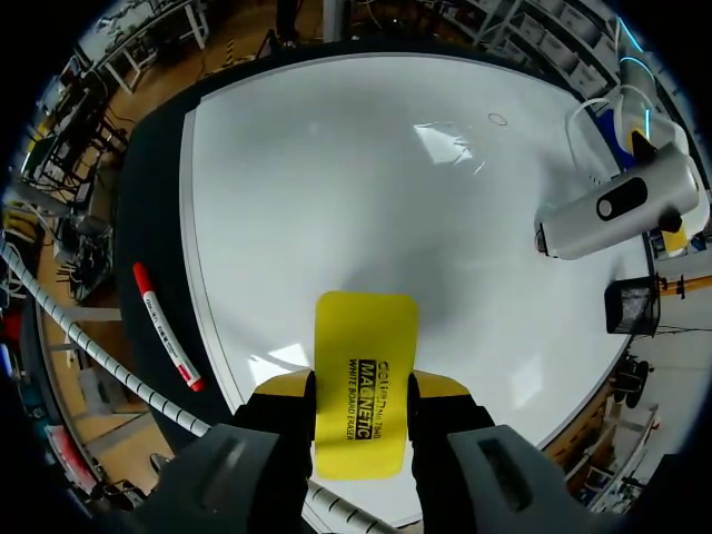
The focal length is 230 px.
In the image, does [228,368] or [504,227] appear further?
[504,227]

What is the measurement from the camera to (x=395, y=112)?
206 mm

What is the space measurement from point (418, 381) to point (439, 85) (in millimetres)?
329

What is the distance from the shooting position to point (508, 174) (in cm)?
21.0

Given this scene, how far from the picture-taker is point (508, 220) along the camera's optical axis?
0.201 meters

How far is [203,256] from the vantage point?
0.171m

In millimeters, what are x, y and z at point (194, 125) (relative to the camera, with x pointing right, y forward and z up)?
(-204, 187, 179)

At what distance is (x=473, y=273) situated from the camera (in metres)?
0.190

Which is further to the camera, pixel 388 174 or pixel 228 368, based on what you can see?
pixel 388 174

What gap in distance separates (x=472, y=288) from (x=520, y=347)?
86 mm

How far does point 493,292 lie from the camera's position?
189 mm

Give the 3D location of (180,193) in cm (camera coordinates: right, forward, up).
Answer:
(-18.4, 17.6, 8.1)

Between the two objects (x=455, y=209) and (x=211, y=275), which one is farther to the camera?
(x=455, y=209)

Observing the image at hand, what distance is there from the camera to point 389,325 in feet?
0.343

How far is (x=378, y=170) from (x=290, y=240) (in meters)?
0.098

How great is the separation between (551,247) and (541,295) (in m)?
0.054

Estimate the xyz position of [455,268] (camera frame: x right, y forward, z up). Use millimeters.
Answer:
(80, 189, 3)

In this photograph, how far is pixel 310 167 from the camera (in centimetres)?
18.9

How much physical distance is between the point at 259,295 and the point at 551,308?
0.955ft

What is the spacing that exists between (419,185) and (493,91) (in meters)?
0.248

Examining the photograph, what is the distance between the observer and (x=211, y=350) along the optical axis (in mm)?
162
